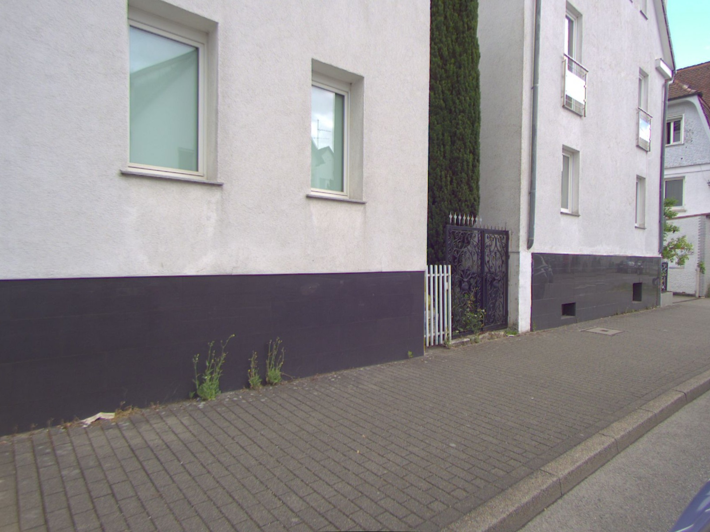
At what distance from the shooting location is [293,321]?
15.7 ft

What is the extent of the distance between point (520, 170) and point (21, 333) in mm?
7566

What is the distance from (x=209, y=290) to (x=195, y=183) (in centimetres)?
97

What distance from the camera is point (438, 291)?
663cm

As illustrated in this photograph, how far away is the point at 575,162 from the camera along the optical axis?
380 inches

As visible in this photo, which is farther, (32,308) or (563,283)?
(563,283)

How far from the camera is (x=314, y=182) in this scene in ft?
17.3

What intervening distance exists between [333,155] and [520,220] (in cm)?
424

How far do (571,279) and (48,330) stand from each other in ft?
30.1

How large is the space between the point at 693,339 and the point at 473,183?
4965mm

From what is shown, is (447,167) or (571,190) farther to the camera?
(571,190)

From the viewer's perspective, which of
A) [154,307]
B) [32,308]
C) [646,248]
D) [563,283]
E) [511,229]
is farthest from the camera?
[646,248]

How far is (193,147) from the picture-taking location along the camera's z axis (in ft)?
14.3

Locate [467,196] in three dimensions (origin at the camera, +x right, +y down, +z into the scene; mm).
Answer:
(1918, -1141, 7392)

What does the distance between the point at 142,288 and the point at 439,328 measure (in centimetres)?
441

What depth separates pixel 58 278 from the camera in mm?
3440

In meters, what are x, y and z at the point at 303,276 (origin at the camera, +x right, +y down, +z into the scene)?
(-0.56, 0.12, 4.86)

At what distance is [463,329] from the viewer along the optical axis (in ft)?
23.5

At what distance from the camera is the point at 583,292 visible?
977 centimetres

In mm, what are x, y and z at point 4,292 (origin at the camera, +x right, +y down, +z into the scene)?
(-2482, 183, 3219)

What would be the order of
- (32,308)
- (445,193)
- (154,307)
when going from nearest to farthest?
1. (32,308)
2. (154,307)
3. (445,193)

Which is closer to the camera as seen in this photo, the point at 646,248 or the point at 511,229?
the point at 511,229

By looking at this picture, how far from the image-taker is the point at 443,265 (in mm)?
6698
